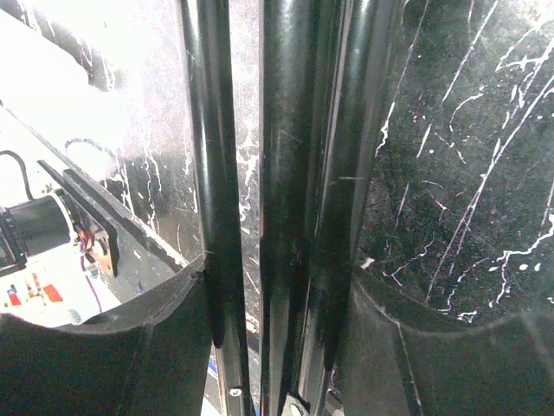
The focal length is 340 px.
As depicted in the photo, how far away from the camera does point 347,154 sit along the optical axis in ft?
0.274

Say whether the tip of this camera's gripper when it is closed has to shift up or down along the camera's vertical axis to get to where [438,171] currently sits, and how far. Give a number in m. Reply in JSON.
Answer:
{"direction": "up", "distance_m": 0.034}

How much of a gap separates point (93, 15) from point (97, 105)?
68mm

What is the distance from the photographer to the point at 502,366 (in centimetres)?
3.7

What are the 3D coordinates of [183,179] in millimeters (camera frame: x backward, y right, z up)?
(-226, -62, 21)

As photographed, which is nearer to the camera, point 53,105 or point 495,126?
point 495,126

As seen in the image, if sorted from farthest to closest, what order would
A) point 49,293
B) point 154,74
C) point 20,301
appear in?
1. point 20,301
2. point 49,293
3. point 154,74

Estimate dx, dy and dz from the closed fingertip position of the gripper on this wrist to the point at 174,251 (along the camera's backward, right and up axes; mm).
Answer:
(-121, -81, -12)

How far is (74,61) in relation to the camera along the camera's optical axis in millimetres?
277

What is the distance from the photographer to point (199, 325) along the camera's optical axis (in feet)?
0.325

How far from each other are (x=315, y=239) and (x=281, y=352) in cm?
5.0

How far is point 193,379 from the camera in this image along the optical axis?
0.302ft

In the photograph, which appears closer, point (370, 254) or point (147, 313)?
point (147, 313)

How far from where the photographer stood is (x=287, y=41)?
73mm

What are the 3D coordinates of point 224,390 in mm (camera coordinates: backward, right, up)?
(-134, -21, -71)

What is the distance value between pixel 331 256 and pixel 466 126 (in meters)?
0.060

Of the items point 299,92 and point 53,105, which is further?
point 53,105

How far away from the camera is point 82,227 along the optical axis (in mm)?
393

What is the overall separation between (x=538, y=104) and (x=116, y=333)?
0.381 ft

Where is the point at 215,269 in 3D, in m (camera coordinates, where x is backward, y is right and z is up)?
(-0.105, -0.019, -0.018)

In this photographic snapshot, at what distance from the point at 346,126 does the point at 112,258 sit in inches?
13.89

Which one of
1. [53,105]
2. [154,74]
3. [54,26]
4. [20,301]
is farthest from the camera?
[20,301]

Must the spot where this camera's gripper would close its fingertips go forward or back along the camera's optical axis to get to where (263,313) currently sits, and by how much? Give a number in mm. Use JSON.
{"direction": "back", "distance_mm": 32}

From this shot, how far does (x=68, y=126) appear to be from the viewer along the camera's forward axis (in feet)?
1.097

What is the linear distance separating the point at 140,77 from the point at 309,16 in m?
0.183

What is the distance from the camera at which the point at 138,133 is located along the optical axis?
246mm

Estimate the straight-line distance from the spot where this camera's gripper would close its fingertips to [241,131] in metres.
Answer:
0.068
